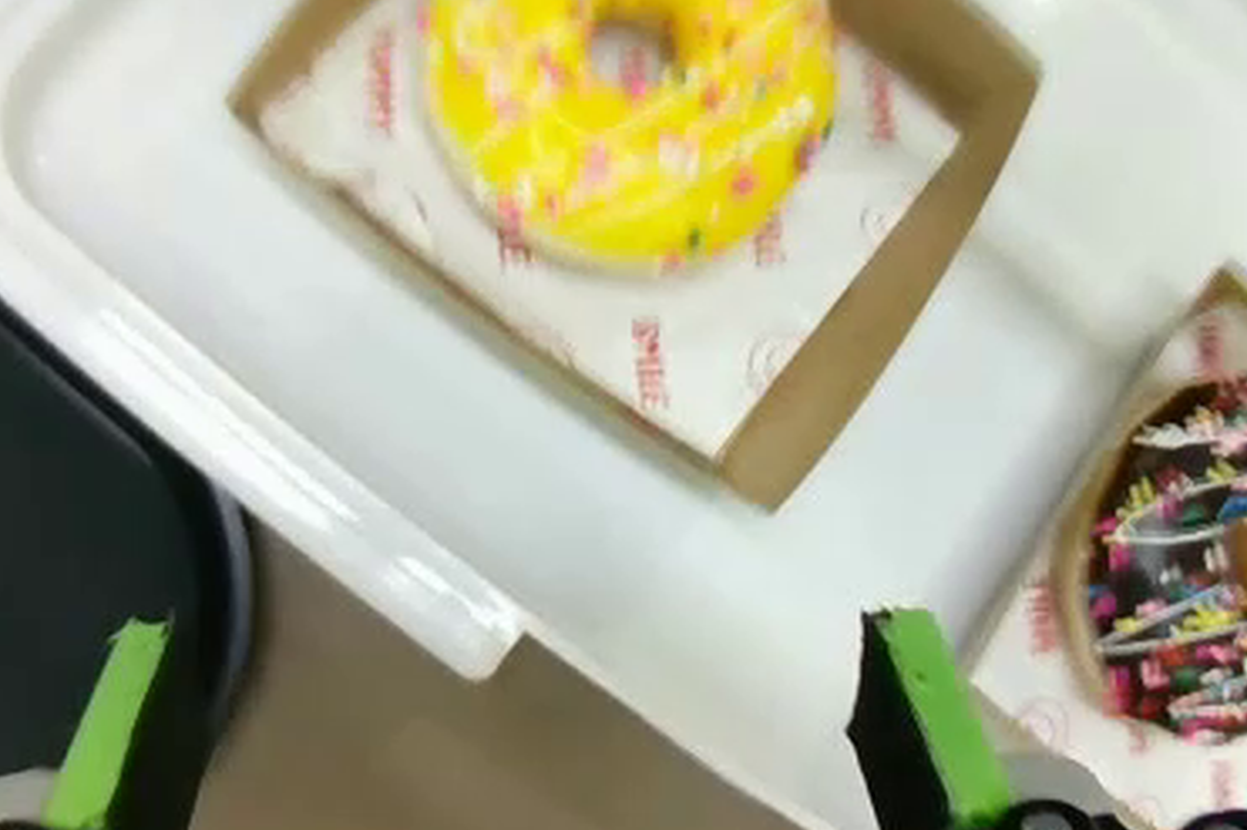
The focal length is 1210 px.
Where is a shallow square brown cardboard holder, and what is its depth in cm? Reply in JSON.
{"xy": [892, 1], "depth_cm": 28.2}
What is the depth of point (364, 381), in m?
0.26
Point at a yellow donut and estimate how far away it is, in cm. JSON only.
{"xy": [610, 176], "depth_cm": 24.9}
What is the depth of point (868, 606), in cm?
27.8
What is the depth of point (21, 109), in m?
0.25
